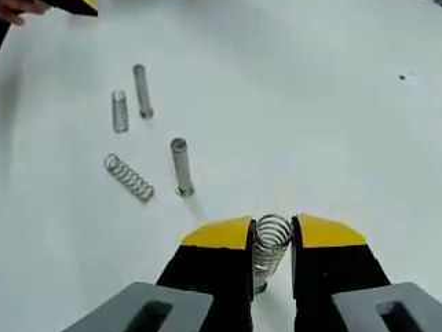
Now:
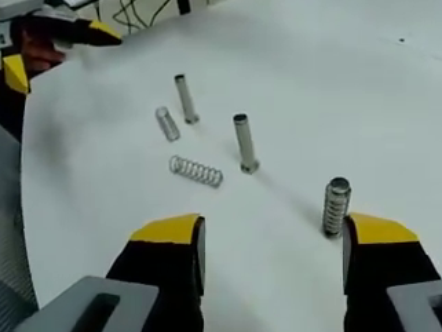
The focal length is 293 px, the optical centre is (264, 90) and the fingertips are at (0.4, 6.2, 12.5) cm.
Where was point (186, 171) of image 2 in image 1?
[119, 174]
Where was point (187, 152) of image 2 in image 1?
[128, 153]
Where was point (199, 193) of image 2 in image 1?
[127, 202]
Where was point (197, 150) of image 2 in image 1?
[139, 153]
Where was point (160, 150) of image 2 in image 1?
[104, 140]
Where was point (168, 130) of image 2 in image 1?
[118, 118]
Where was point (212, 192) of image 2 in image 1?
[140, 206]
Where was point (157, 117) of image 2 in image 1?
[113, 100]
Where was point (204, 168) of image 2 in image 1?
[137, 178]
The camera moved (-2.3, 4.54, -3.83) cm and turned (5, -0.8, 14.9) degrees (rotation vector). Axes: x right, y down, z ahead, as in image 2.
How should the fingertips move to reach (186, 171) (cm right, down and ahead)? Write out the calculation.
In image 1: (119, 174)
Lens distortion: too large to triangulate
Depth ≈ 25.0 cm
Right of the camera ≈ -7.0 cm
Down from the camera ≈ 7.3 cm
From the fingertips = (right, down, depth) − fingertips = (-7.0, 7.3, 25.0) − (0.4, 6.2, 12.5) = (-7.4, 1.1, 12.5) cm
If I closed now, would that point be between the fingertips? no
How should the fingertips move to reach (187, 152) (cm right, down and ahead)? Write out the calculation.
In image 1: (128, 153)
Lens distortion: too large to triangulate
Depth ≈ 28.0 cm
Right of the camera ≈ -7.6 cm
Down from the camera ≈ 6.1 cm
From the fingertips = (right, down, depth) − fingertips = (-7.6, 6.1, 28.0) − (0.4, 6.2, 12.5) = (-8.0, -0.1, 15.5) cm
If I closed now, would that point be between the fingertips? no
